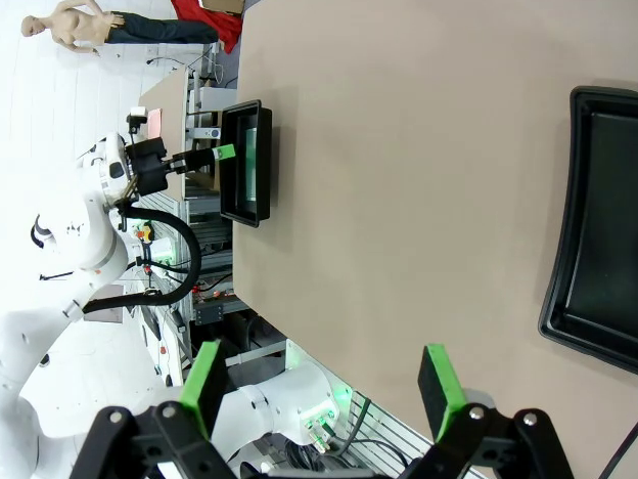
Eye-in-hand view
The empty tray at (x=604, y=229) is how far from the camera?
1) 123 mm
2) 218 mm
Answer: 2
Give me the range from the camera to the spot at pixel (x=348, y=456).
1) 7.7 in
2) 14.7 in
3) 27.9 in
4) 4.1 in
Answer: 3
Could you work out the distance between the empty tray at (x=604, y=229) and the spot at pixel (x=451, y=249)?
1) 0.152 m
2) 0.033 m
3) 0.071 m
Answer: 1
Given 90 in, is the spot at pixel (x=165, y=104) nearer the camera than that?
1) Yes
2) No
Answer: 1
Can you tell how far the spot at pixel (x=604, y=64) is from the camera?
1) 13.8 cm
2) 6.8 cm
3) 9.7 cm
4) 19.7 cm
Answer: 4
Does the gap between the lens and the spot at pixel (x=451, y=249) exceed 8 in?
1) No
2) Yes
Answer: 2
